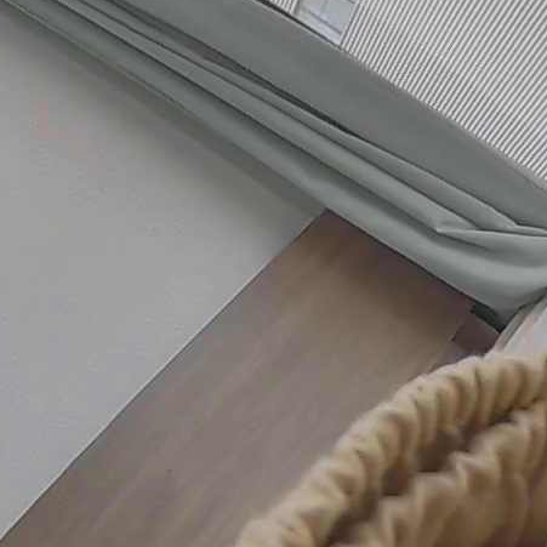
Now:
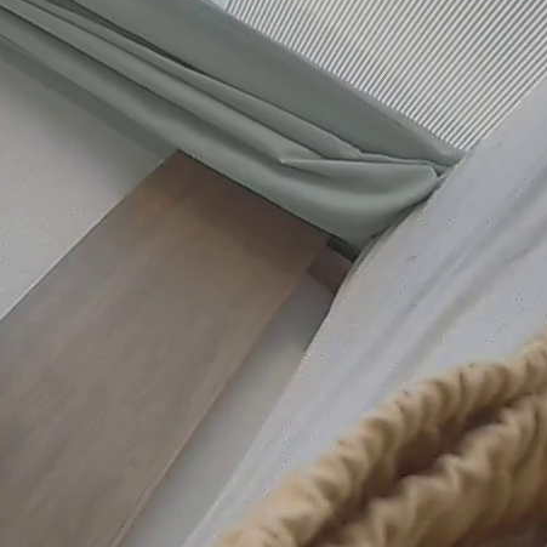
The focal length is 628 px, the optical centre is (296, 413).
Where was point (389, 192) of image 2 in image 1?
[543, 265]
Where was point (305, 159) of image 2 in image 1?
[458, 228]
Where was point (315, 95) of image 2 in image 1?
[472, 164]
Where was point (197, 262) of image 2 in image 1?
[346, 325]
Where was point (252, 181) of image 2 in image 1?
[404, 246]
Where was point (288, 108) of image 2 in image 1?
[443, 176]
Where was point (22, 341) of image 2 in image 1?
[176, 398]
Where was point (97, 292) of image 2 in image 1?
[250, 352]
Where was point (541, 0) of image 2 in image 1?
out of view
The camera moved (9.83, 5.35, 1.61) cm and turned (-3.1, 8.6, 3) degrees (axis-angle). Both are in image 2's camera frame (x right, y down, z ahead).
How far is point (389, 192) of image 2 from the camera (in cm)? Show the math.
In image 1: (543, 265)
Lens distortion: too large to triangulate
Depth ~ 112.1 cm
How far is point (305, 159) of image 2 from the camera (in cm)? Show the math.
In image 1: (458, 228)
Lens distortion: too large to triangulate
Depth ~ 112.5 cm
